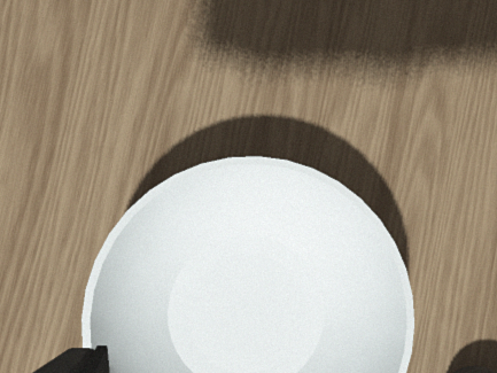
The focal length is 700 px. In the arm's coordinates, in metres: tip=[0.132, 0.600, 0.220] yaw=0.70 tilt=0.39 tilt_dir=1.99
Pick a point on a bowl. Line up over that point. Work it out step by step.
Bowl: pixel (249, 324)
Spot straight below the gripper: (257, 295)
Offset right in the image ~ -0.002 m
Offset up in the image ~ -0.012 m
Image right, in the arm's axes = (cos(yaw), sin(yaw)) = (cos(0.70), sin(0.70)) = (0.765, 0.644)
Image up, in the arm's axes = (-sin(yaw), cos(yaw)) = (-0.644, 0.765)
Move = offset right * image right + offset up * image up = -0.002 * (0.765, 0.644) + (-0.012) * (-0.644, 0.765) = (0.006, -0.010) m
Target = tip + move = (0.132, 0.600) + (0.006, -0.010) = (0.138, 0.590) m
Distance to move = sqrt(0.006**2 + (-0.010)**2) = 0.012 m
Already lined up (within 0.02 m)? 0.012 < 0.02, so yes
